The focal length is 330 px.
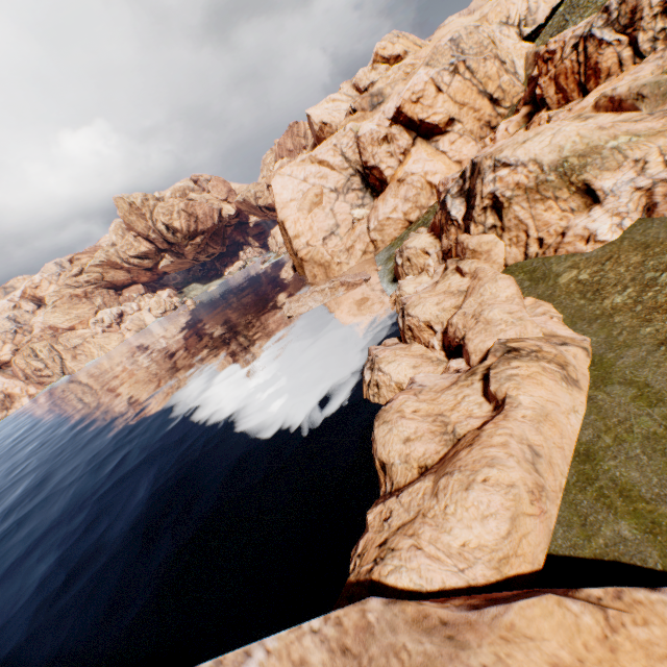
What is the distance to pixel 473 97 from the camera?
52.0 metres

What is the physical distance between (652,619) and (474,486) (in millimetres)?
3505

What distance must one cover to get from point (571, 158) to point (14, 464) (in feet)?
260

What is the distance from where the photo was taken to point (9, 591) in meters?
23.7

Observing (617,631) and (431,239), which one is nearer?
(617,631)

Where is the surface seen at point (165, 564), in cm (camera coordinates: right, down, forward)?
(-940, 1289, 1862)

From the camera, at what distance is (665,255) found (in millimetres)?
15164

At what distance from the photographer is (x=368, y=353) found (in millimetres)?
25906

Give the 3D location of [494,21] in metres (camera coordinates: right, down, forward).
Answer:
(29.01, -56.24, 60.09)

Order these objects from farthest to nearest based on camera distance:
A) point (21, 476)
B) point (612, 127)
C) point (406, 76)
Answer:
1. point (406, 76)
2. point (21, 476)
3. point (612, 127)

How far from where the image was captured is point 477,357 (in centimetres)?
1634

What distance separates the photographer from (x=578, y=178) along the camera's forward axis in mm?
20188

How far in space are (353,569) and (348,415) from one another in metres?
13.3

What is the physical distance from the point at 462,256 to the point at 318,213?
140ft

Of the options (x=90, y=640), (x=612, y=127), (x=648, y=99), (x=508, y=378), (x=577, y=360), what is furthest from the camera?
(x=648, y=99)

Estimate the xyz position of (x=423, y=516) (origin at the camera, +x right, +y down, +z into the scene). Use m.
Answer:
(2.37, 4.82, 8.78)

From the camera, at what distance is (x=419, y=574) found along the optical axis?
753 cm

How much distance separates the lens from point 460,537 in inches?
311

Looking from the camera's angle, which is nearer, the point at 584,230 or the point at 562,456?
the point at 562,456

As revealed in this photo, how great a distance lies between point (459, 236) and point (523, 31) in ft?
206

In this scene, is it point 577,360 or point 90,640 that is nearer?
point 577,360

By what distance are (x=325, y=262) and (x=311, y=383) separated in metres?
32.9

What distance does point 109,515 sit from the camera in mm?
25938
